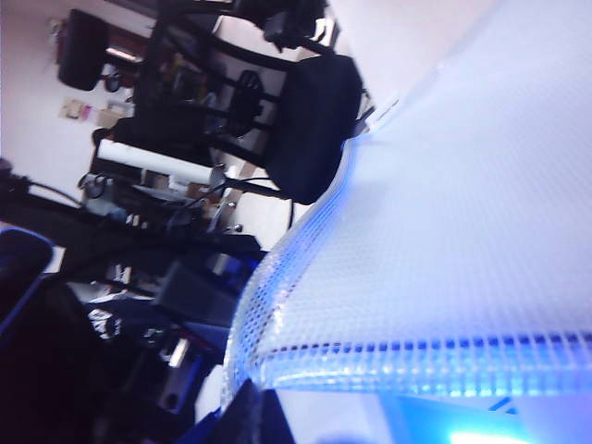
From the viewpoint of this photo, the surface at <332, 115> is 4.4 ft away.
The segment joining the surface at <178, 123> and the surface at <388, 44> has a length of 5.3 ft.
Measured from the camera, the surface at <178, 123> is 6.3 ft away.
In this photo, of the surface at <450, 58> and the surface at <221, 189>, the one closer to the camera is the surface at <450, 58>.
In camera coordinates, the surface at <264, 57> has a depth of 5.4 ft.
